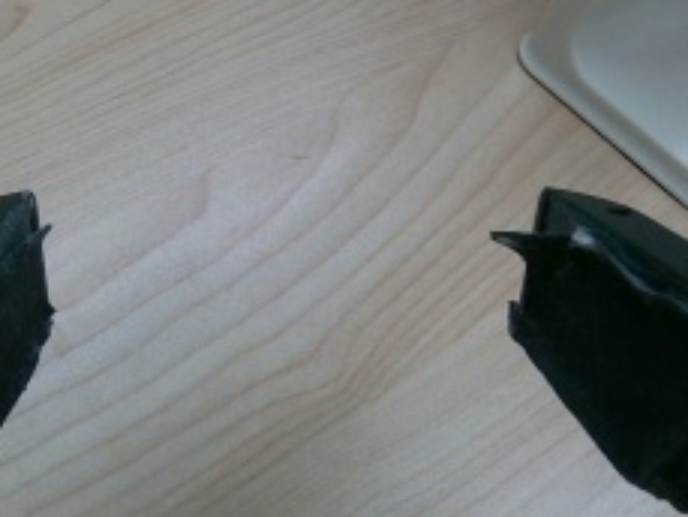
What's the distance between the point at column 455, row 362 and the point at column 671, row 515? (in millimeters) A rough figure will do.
Approx. 63 millimeters.

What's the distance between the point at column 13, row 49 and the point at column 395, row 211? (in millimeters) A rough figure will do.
Approx. 139 millimeters.

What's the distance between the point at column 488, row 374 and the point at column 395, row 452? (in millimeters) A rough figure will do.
Approx. 35 millimeters.

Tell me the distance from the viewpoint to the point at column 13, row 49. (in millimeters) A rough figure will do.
Approx. 206 millimeters.

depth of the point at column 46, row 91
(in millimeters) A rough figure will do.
Approx. 201 millimeters.

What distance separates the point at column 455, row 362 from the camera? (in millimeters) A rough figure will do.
Approx. 187 millimeters.

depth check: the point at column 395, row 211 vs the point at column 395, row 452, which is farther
The point at column 395, row 211.

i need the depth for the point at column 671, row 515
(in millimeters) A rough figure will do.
Approx. 179 millimeters.

